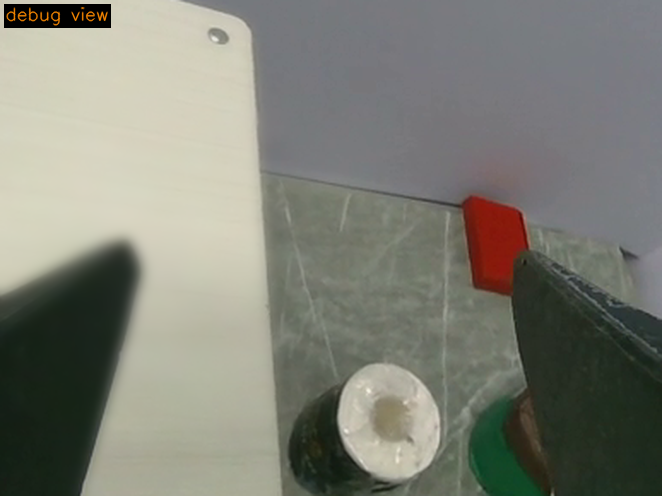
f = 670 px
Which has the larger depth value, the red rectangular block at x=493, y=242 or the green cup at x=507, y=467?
the red rectangular block
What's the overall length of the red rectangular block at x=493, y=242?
13.0 cm
